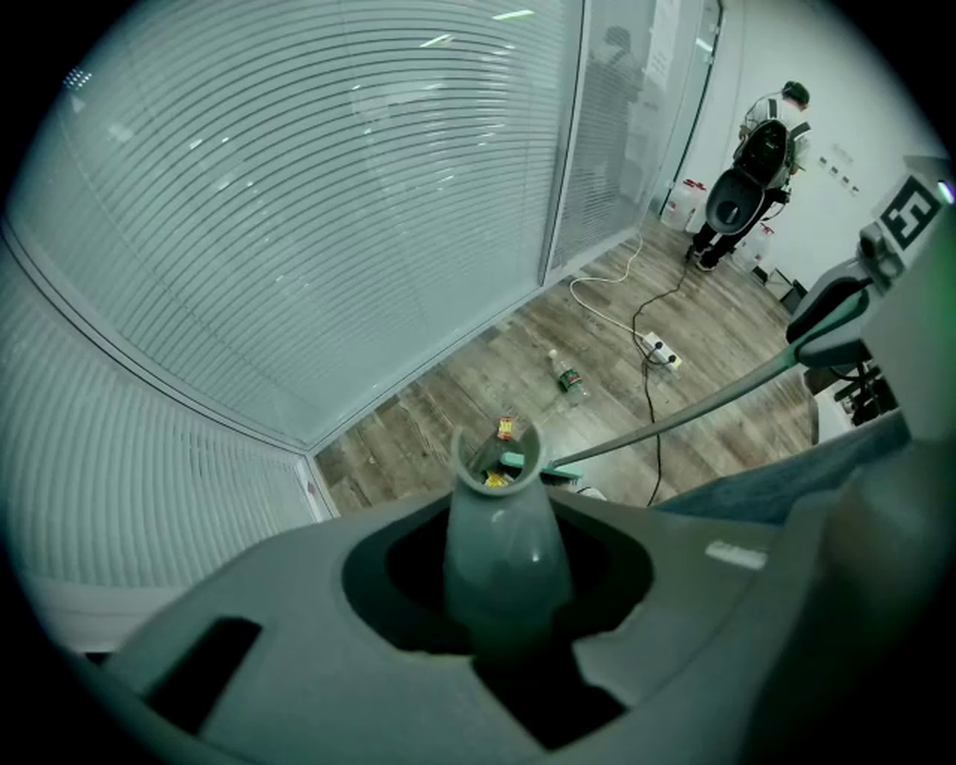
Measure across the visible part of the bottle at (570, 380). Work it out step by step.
Actual size ≈ 22.9 cm
Endpoints: (553, 350), (582, 401)
Size in the image = √((582 - 553)² + (401 - 350)²) = 59 px
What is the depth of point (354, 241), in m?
0.399
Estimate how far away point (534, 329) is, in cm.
94.0
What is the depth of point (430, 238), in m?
0.518
